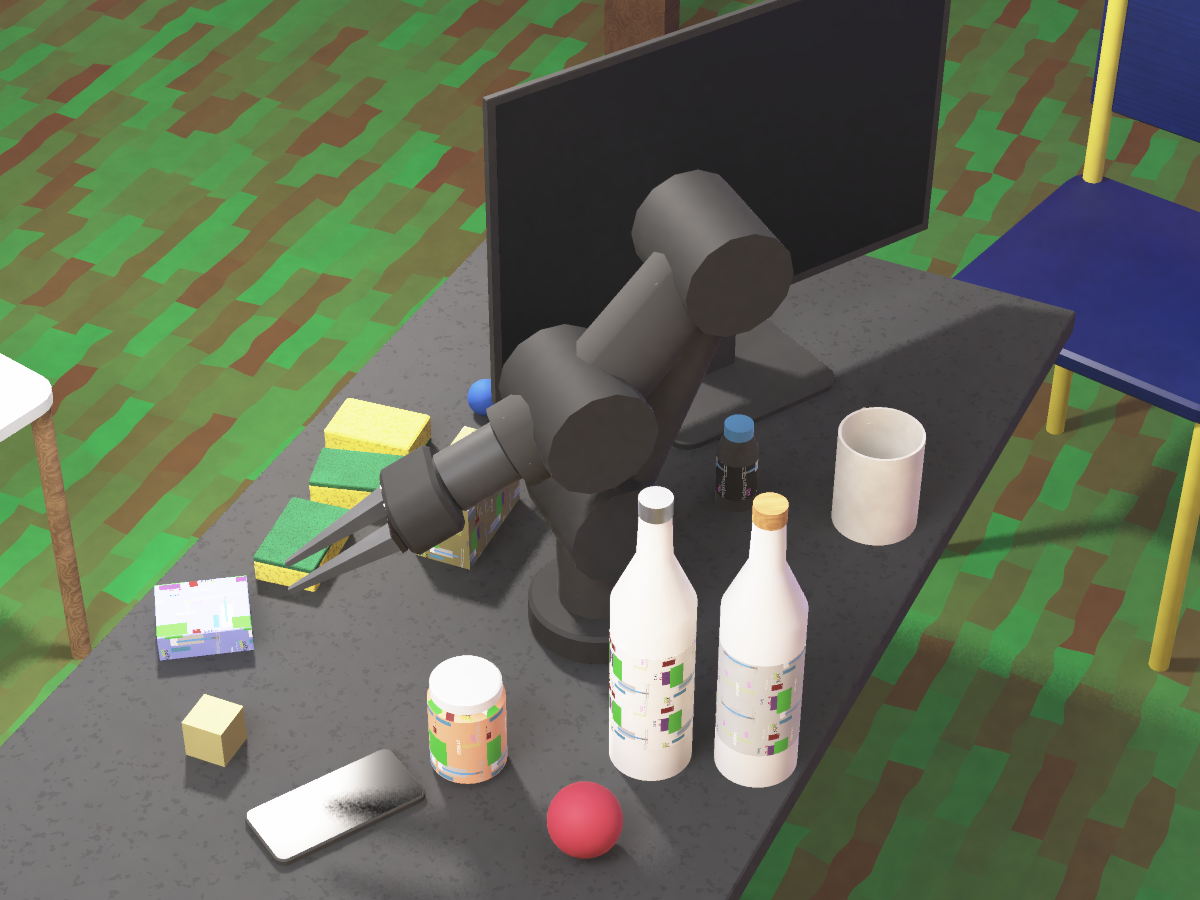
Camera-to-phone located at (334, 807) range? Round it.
2.2 m.
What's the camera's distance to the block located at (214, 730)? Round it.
2.2 m.
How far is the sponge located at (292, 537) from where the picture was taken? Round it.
2.5 m.
